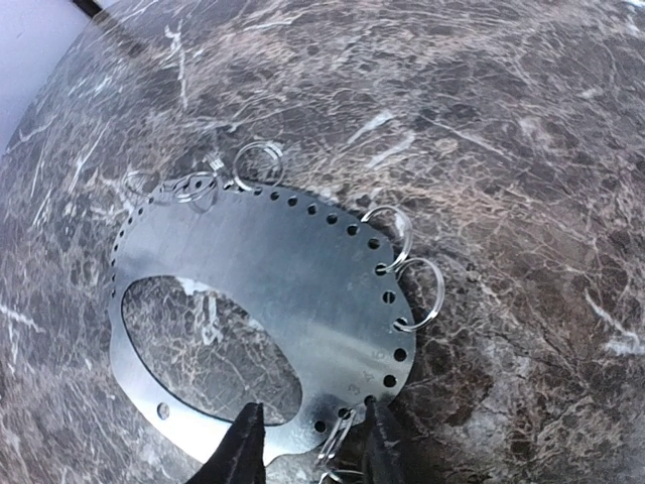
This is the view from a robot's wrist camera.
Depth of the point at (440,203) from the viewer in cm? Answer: From the lens, the point at (440,203) is about 11.6 cm away.
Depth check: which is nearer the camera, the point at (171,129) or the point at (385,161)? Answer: Comparing the point at (171,129) with the point at (385,161), the nearer to the camera is the point at (385,161).
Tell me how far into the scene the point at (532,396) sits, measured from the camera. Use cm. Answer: Relative to the camera, the point at (532,396) sits at a depth of 8.3 cm.
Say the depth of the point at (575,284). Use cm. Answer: From the look of it, the point at (575,284) is 8.8 cm from the camera.
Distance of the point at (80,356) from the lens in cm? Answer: Relative to the camera, the point at (80,356) sits at a depth of 16.6 cm.
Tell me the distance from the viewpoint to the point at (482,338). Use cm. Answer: The point at (482,338) sits 9.6 cm from the camera.
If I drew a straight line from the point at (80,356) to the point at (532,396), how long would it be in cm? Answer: The distance of the point at (80,356) from the point at (532,396) is about 22.2 cm.
